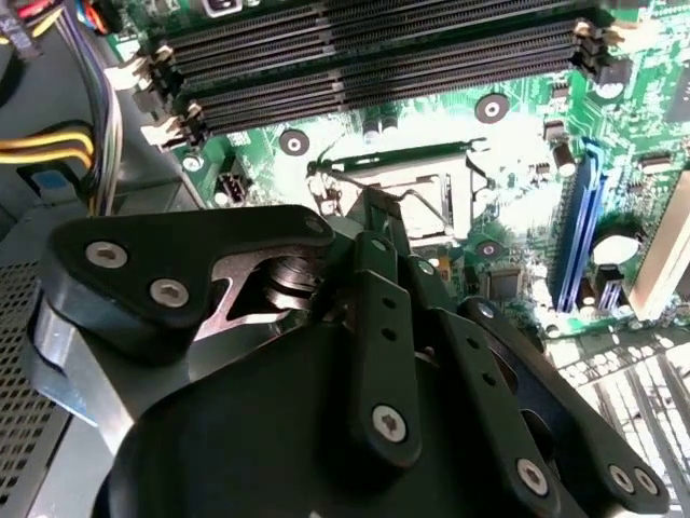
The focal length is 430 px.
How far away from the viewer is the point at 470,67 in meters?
0.14

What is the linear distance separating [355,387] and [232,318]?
45 mm

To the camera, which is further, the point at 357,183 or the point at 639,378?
the point at 639,378

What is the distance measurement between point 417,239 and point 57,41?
0.16m

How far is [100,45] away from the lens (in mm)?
140

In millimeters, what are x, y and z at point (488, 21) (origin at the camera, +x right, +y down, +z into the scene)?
(44, -72, 129)

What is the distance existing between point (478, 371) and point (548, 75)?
112 mm

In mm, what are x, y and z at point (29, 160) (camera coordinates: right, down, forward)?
(-91, -28, 122)

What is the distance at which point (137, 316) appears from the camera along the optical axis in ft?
0.23

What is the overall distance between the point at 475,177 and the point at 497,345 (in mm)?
88

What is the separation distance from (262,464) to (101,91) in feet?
0.46

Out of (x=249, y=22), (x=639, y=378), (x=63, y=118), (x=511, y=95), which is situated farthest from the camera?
(x=639, y=378)

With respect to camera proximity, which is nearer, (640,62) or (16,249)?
(640,62)

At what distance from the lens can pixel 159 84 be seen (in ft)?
0.44

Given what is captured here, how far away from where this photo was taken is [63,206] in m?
0.20

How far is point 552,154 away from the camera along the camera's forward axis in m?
0.17

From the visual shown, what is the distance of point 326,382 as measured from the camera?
0.250 feet

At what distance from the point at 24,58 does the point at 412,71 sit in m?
0.14

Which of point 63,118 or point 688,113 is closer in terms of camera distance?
point 688,113

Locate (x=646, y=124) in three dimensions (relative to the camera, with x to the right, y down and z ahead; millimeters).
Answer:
(112, -49, 156)

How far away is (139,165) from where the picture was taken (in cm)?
18.8

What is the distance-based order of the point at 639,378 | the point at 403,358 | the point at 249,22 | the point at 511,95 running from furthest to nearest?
the point at 639,378
the point at 511,95
the point at 249,22
the point at 403,358

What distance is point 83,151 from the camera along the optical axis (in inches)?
5.72
